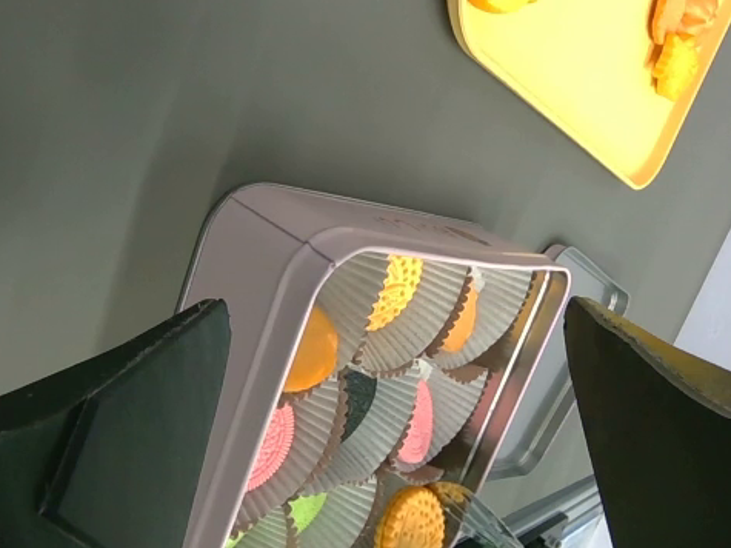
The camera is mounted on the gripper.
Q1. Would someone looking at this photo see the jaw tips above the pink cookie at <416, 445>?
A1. yes

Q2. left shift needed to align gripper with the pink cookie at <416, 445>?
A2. no

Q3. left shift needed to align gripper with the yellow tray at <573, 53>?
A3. no

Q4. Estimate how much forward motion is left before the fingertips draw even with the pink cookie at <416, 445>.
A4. roughly 36 mm

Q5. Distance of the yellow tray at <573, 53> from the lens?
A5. roughly 331 mm

